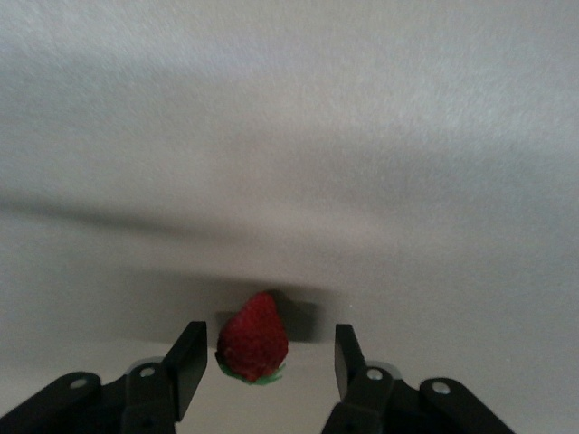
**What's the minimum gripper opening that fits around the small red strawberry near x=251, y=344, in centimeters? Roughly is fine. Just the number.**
3

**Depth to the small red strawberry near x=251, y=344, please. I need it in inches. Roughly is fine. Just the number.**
5

